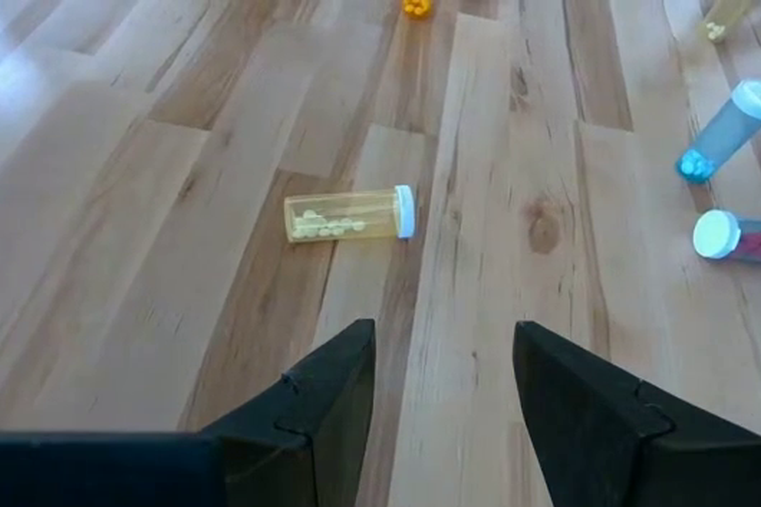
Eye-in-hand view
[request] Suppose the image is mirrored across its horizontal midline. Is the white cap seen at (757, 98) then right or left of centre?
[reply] right
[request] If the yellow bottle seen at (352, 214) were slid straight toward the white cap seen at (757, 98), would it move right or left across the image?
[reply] right
